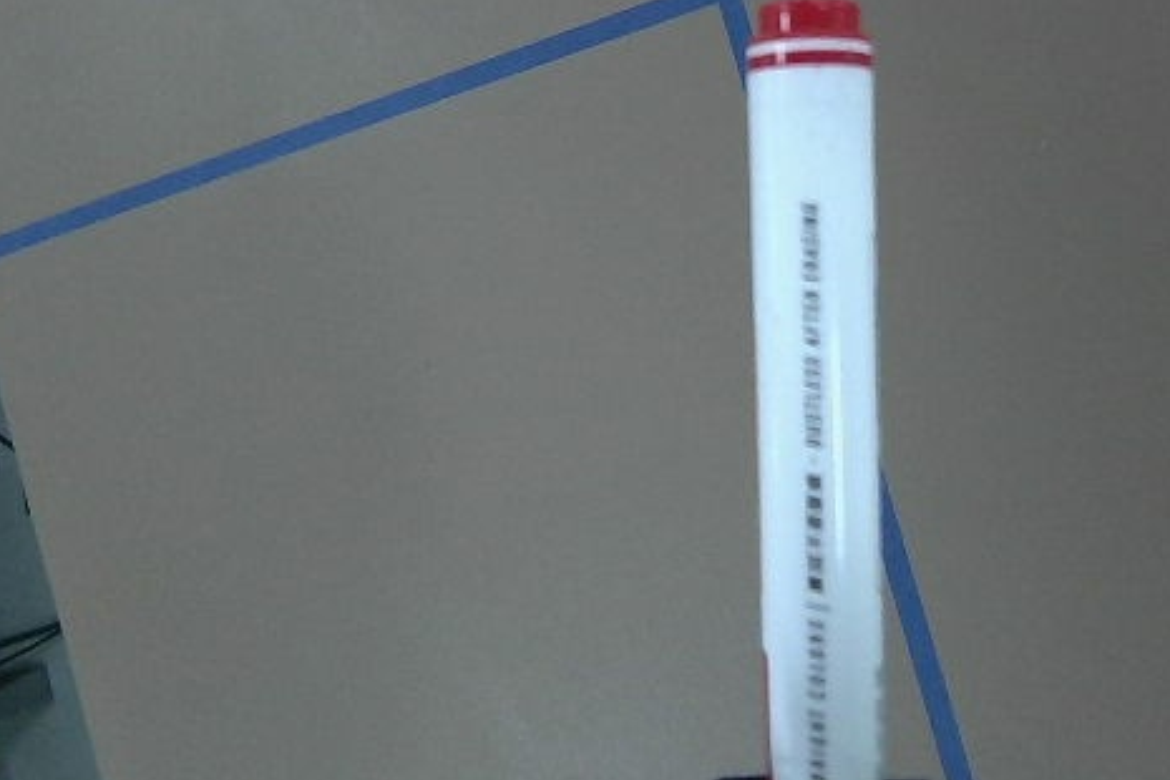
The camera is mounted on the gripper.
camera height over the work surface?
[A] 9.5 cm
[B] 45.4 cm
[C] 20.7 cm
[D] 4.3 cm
B
